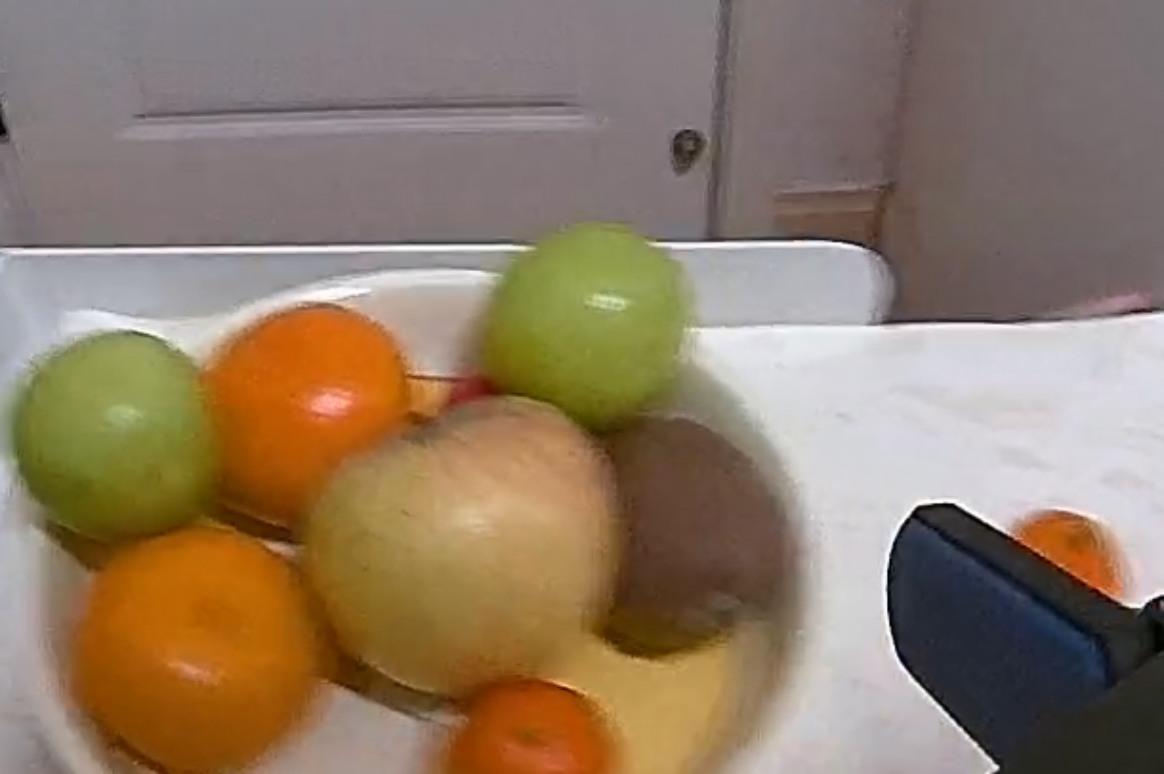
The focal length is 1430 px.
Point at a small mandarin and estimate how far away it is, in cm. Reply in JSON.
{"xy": [527, 757], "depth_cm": 29.3}
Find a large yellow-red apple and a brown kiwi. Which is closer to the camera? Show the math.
Large yellow-red apple: pixel (460, 567), depth ≈ 29.5 cm
Brown kiwi: pixel (699, 529), depth ≈ 33.1 cm
Depths: 29.5 < 33.1
Answer: large yellow-red apple
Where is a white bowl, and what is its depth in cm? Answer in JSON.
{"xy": [737, 757], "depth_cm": 29.2}
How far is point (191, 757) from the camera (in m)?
0.304
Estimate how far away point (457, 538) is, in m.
0.296
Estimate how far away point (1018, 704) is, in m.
0.109
